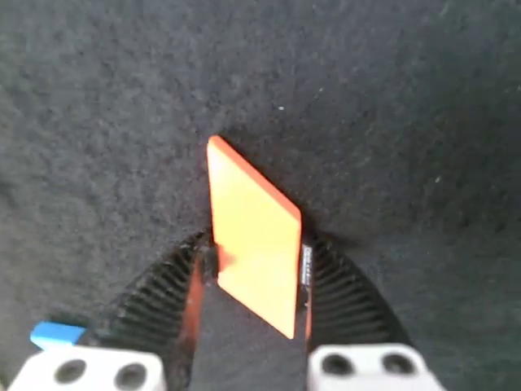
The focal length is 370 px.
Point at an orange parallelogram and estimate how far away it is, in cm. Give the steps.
Position in the image: (256, 221)
Endpoints: (214, 239), (300, 233)
Span in the image = √((300 − 214)² + (239 − 233)²) = 86 px
True span ≈ 2.7 cm
Depth = focal length × true span ÷ span in the image = 370 × 2.7 ÷ 86 = 11.6 cm
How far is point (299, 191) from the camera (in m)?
0.106
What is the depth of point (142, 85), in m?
0.094
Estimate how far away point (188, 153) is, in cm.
10.2
